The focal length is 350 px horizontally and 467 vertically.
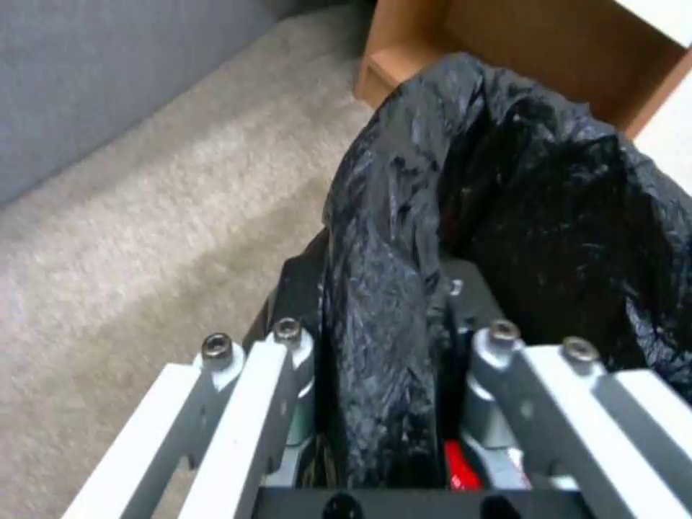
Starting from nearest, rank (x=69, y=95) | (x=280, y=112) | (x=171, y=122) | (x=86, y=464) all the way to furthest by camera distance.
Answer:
(x=86, y=464), (x=69, y=95), (x=171, y=122), (x=280, y=112)

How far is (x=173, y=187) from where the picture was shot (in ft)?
1.45

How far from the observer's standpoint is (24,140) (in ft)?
1.07

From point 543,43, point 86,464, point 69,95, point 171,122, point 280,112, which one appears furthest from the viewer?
point 543,43

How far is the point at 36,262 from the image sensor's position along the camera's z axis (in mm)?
345

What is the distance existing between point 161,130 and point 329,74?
0.33 m

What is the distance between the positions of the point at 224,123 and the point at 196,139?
0.05 meters

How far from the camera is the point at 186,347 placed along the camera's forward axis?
34.9 centimetres

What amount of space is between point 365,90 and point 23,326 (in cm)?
55.9

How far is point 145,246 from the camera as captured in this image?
390 mm

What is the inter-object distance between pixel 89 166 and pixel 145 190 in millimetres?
65

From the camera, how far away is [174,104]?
0.51 metres

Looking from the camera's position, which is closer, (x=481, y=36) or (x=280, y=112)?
(x=280, y=112)

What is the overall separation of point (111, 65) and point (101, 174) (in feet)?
0.33

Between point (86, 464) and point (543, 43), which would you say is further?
point (543, 43)

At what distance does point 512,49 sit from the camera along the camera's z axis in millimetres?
726

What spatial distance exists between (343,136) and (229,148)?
193mm

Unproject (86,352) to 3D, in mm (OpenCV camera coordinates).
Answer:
(-241, 66, 319)

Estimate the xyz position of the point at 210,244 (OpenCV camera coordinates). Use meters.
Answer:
(-0.162, -0.012, 0.417)

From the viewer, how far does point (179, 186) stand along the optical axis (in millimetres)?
445

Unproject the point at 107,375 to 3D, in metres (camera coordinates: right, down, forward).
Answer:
(-0.219, 0.081, 0.316)

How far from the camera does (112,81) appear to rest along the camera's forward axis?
1.258 feet

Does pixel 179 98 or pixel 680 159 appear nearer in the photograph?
pixel 179 98
